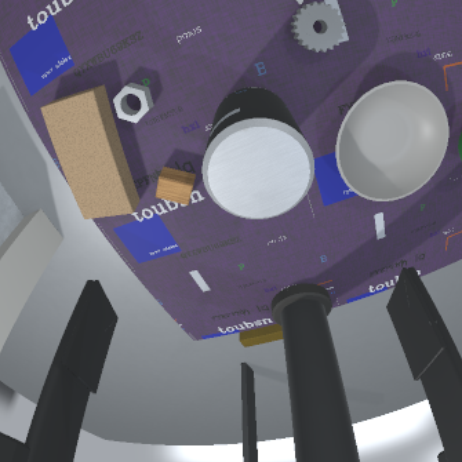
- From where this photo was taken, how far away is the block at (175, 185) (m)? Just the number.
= 0.291
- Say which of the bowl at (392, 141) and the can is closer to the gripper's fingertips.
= can
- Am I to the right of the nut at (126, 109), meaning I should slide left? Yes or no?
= yes
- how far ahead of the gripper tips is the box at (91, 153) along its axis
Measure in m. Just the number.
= 0.187
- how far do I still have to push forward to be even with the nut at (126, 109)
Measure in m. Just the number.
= 0.205
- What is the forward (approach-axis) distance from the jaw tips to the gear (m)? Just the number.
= 0.197
